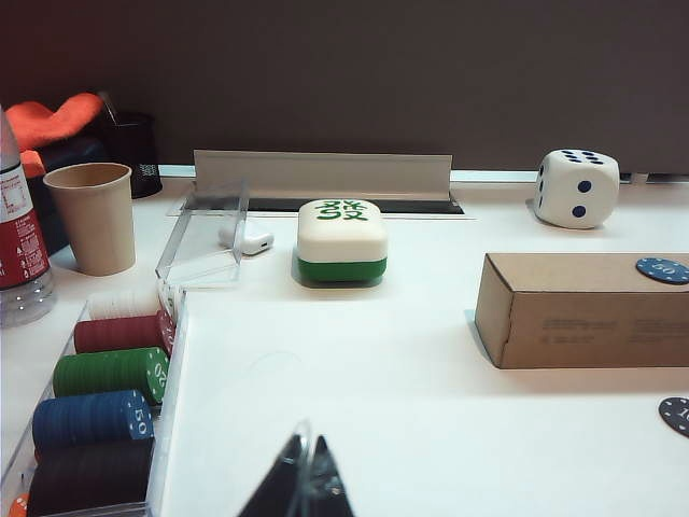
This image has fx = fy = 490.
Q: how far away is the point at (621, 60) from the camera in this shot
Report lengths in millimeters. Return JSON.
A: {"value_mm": 694}
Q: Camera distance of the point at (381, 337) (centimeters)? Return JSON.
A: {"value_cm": 40.3}
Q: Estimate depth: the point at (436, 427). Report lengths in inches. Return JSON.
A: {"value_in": 12.6}
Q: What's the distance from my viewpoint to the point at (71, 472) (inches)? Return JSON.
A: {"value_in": 9.5}
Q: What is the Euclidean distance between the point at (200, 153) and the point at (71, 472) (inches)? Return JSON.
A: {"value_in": 21.0}
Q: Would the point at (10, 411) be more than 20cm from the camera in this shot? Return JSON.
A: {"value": true}
